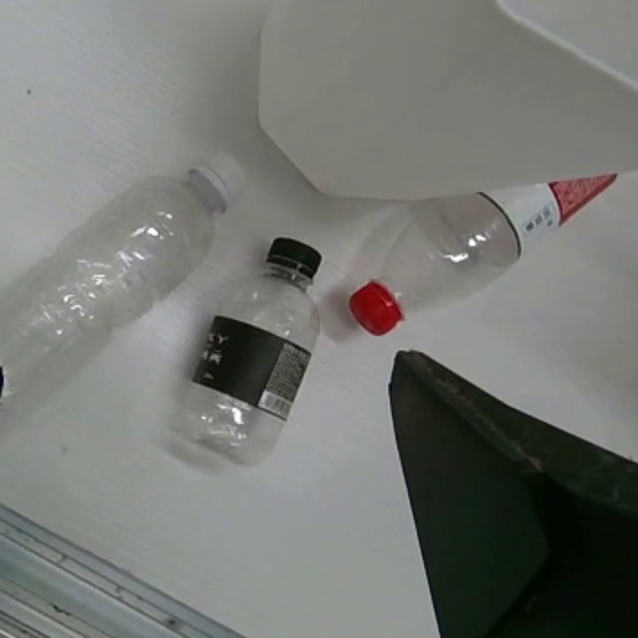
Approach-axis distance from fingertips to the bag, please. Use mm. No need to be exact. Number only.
Bag not visible.
